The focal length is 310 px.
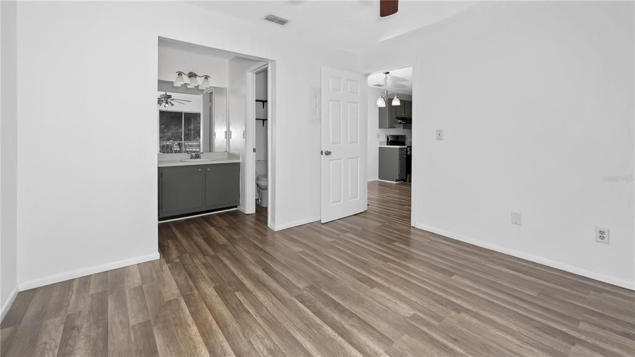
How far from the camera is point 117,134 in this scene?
2643mm

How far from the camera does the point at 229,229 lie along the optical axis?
383 centimetres

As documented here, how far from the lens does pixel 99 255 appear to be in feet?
8.59

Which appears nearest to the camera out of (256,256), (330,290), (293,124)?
(330,290)

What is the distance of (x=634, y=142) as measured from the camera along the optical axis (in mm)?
2297

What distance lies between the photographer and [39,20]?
2.29 m

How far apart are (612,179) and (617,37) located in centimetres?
109

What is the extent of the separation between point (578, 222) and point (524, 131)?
35.2 inches

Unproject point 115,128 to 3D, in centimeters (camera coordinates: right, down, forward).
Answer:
(-173, -43, 263)

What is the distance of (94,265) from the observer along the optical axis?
8.52 ft

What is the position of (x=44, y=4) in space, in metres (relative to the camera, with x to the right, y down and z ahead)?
(-2.05, -1.31, 2.30)

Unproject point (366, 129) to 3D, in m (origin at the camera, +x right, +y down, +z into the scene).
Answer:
(0.74, -0.75, 4.66)

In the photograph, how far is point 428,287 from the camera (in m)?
2.34

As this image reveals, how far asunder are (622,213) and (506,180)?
0.85 m

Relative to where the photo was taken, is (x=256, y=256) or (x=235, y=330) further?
(x=256, y=256)

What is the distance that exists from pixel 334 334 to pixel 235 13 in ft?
10.3

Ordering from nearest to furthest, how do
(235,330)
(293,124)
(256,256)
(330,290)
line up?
(235,330) → (330,290) → (256,256) → (293,124)

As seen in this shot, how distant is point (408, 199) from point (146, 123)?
14.7 ft

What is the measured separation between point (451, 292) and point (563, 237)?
1.29 m

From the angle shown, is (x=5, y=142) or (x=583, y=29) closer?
(x=5, y=142)

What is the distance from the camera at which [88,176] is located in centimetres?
254

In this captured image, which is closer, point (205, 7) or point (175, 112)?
point (205, 7)

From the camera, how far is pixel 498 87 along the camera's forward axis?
120 inches
